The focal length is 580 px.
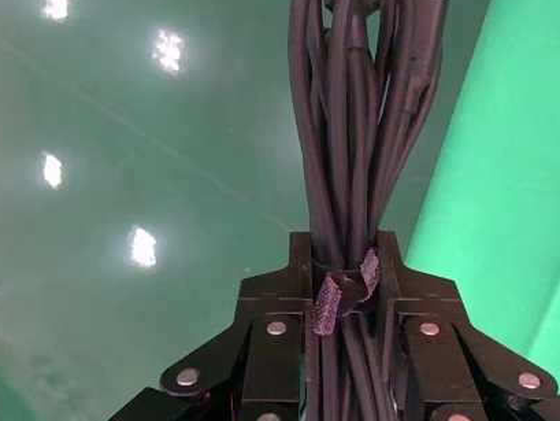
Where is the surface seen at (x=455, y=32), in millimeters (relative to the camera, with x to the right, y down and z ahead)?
(96, -96, 320)

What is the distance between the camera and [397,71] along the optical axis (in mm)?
141

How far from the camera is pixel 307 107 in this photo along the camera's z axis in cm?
14.6

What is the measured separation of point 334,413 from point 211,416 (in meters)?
0.054

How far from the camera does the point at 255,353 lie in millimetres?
111

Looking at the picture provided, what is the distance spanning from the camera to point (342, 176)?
145 mm

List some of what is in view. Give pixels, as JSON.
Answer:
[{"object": "data cable", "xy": [356, 139]}]

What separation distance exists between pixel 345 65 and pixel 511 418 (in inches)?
3.29

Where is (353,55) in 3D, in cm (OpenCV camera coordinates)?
(1.8, -3.6, 13.8)

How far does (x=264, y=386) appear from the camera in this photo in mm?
101

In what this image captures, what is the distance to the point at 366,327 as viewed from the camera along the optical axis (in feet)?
0.489

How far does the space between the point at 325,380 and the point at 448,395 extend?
0.055 metres

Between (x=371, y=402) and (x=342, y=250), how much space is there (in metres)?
0.039

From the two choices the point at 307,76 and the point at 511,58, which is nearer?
the point at 307,76

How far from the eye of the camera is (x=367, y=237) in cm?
15.1

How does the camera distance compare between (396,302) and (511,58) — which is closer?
(396,302)

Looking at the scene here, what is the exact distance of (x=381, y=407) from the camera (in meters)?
0.146
